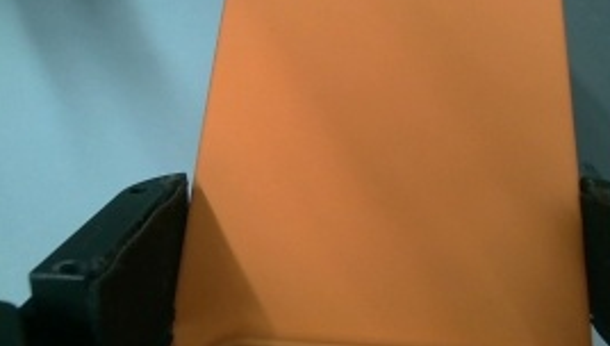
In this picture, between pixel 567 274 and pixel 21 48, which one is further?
pixel 21 48

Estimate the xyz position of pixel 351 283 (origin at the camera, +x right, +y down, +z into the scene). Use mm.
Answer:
(8, 18, 80)

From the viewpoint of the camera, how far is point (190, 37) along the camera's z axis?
0.220m

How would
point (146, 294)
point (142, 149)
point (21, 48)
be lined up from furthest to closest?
point (21, 48) > point (142, 149) > point (146, 294)

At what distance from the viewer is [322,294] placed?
0.080 m

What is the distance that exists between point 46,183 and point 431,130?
172 millimetres

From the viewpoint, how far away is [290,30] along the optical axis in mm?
92

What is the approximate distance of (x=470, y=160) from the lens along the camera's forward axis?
0.276 feet

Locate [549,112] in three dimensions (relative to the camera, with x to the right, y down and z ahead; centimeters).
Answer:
(4.4, -1.1, 8.6)

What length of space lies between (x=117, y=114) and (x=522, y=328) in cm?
18.1

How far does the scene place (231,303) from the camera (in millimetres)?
81

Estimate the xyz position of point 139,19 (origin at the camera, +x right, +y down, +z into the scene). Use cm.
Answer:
(-7.4, -7.0, 22.6)

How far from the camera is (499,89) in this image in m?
0.087

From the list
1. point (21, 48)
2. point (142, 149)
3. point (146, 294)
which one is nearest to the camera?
point (146, 294)

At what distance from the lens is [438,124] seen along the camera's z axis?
0.281ft

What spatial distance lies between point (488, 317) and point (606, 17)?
0.615 feet

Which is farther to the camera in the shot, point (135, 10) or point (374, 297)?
point (135, 10)

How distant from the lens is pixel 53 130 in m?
0.211

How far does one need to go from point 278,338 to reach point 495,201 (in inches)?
1.66

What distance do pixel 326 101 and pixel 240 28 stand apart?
0.072 ft

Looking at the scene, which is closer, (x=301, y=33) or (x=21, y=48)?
(x=301, y=33)

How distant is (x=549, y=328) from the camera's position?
78mm
